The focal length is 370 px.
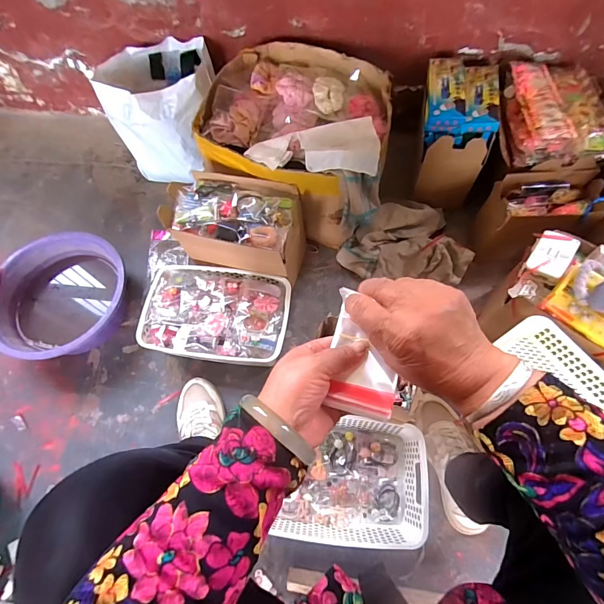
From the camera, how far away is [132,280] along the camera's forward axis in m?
0.90

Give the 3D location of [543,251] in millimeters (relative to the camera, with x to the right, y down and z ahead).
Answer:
(422, -88, 643)

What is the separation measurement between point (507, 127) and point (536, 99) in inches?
2.72

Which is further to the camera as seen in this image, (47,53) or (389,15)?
(47,53)

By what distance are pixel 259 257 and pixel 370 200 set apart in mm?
258

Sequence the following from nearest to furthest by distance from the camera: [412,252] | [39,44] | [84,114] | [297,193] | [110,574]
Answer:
[110,574], [297,193], [412,252], [39,44], [84,114]

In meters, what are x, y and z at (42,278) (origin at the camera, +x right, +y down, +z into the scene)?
(-0.600, -0.055, 0.847)

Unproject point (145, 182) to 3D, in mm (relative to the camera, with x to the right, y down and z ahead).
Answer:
(-446, -340, 1048)

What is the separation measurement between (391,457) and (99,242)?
77.6 cm

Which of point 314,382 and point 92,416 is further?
point 92,416

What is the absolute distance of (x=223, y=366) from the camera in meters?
0.82

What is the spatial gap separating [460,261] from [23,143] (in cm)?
128.3

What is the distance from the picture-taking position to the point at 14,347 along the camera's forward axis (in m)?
0.76

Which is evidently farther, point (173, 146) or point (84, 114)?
point (84, 114)

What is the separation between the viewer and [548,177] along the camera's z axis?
77.2 centimetres

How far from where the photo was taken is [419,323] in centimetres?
26.4

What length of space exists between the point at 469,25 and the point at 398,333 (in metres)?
0.85

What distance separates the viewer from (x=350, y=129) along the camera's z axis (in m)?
0.69

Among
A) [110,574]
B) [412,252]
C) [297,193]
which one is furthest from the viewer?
[412,252]

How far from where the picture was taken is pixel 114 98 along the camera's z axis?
2.648ft

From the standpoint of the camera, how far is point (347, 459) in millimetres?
716

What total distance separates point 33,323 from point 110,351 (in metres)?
0.18

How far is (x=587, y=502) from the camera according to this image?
23.6cm
